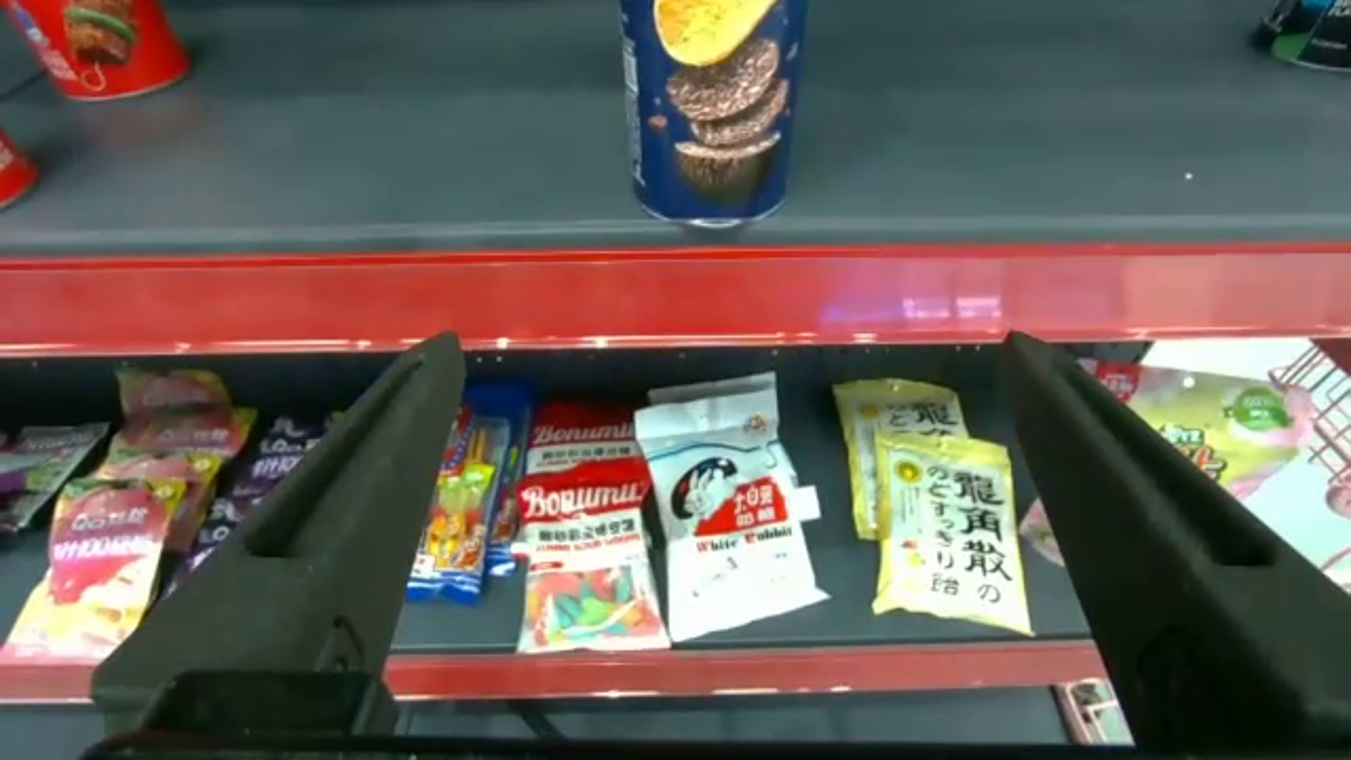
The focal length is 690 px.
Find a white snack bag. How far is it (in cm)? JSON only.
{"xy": [733, 505], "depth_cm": 62.2}
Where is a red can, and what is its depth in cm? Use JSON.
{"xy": [106, 43], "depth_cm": 36.2}
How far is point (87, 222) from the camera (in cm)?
29.0
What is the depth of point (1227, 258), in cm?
27.5
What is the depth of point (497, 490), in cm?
65.6
